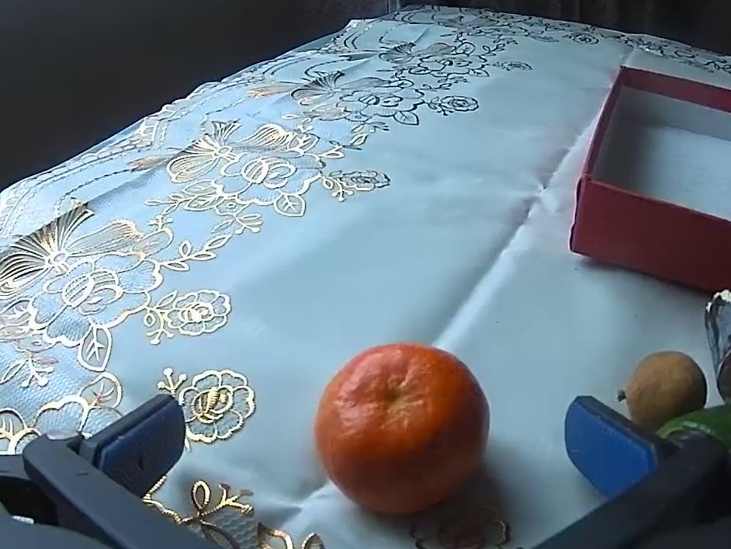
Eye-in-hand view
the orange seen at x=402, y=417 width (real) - 0.044 meters.
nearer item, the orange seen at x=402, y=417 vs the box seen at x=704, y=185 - The orange.
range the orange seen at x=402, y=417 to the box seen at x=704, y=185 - 0.235 meters.
